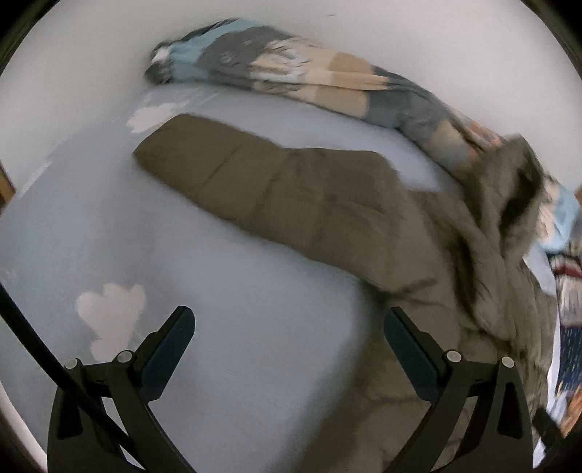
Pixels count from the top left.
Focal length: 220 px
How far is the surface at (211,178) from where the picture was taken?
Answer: 9.9 inches
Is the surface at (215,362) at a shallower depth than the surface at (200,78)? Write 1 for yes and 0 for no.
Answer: 1
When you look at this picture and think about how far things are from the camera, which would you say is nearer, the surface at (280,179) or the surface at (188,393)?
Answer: The surface at (188,393)
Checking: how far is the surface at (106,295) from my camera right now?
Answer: 6.7 inches
